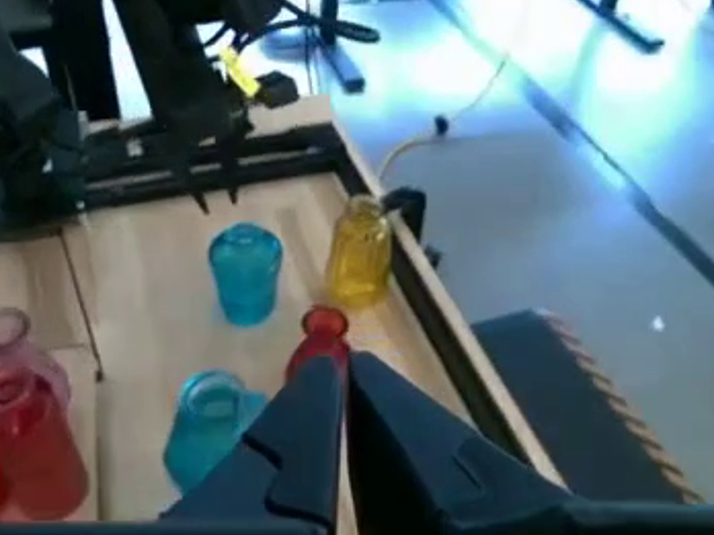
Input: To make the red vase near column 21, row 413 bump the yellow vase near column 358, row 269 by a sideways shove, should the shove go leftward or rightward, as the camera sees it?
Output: rightward
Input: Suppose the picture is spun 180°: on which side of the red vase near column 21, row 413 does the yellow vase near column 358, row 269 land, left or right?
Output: left
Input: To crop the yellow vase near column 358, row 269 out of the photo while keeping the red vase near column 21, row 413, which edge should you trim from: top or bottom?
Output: top
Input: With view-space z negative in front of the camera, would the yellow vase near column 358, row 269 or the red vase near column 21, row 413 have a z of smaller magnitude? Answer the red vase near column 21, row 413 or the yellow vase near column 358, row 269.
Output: the red vase
